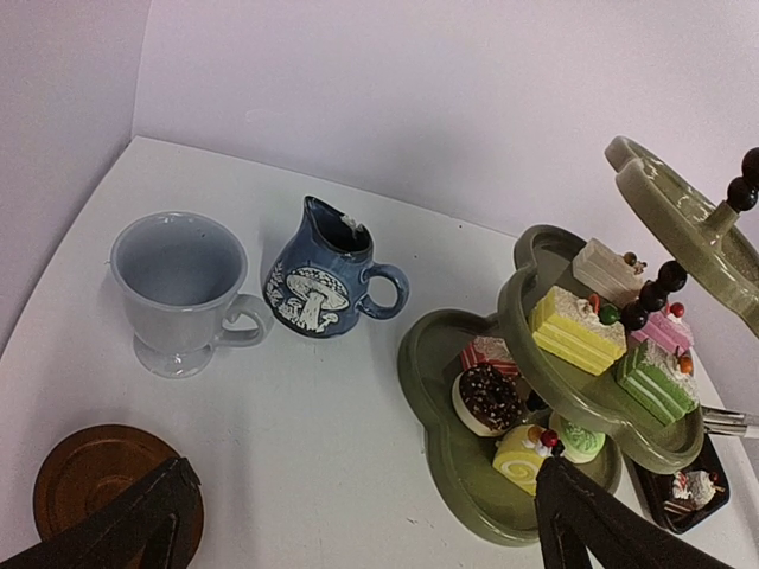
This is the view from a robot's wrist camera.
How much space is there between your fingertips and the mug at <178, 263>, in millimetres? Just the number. 227
